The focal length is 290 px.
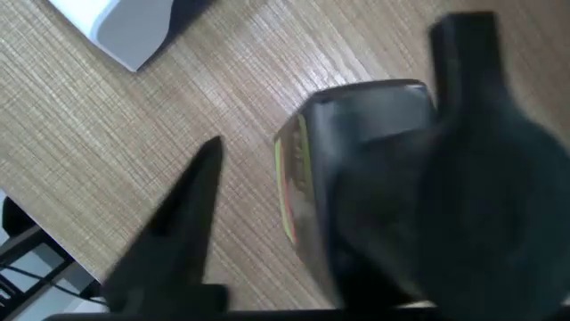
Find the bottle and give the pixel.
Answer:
(357, 178)

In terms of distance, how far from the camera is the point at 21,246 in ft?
1.89

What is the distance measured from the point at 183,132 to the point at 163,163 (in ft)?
0.07

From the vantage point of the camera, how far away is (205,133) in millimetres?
167

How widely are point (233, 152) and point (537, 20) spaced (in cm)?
20.1

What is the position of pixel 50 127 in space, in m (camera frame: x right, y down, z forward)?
(-0.130, -0.017, 0.160)

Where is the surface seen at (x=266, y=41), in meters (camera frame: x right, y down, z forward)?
(-0.010, -0.066, 0.165)

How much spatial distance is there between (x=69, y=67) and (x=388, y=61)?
0.18 metres

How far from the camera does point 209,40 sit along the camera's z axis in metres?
0.16

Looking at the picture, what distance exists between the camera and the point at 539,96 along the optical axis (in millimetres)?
180

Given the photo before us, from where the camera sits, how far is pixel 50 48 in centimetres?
15.7

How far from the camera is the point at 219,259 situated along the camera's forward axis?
0.17 m

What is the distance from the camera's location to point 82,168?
0.535ft

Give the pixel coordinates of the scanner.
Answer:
[125,26]

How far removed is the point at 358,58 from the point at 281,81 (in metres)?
0.05

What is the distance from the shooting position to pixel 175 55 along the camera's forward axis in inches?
6.36
